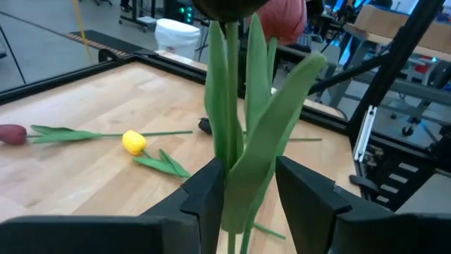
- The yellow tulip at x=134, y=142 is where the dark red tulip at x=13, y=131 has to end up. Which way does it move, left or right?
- Right
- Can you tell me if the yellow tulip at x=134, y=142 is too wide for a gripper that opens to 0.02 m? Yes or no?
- Yes
